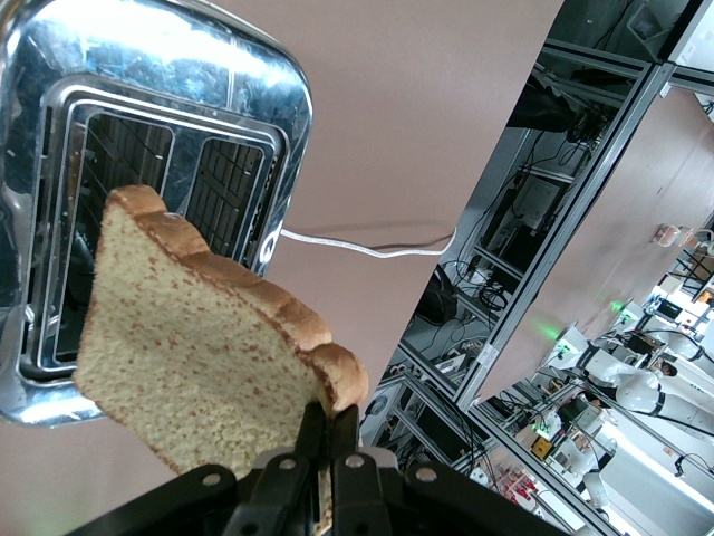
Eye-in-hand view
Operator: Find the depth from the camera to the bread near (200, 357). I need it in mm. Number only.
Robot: 173
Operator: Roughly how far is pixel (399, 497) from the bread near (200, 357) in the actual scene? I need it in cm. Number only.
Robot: 10.1
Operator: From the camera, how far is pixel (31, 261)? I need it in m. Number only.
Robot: 0.198
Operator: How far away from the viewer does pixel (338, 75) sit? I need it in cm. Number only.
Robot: 45.6
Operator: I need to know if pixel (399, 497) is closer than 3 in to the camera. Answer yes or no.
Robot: no
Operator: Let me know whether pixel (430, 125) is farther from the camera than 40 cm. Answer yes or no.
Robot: yes
